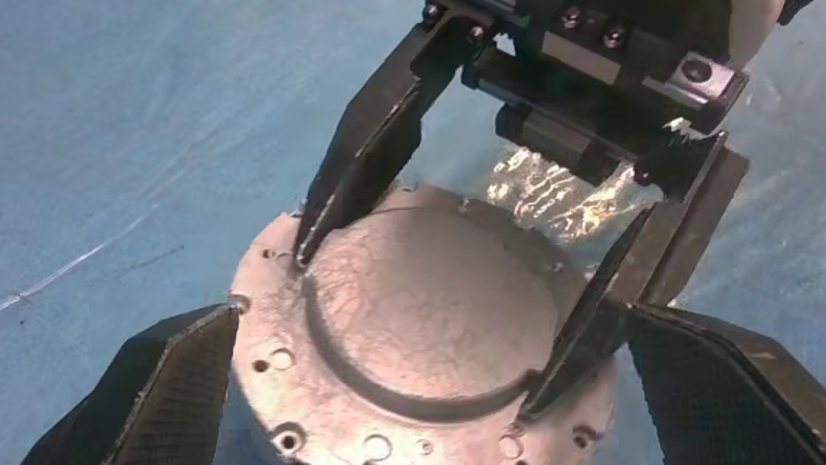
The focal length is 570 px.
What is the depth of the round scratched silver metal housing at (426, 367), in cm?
12.4
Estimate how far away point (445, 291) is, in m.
0.131
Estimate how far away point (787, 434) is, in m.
0.063
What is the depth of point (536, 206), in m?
0.220
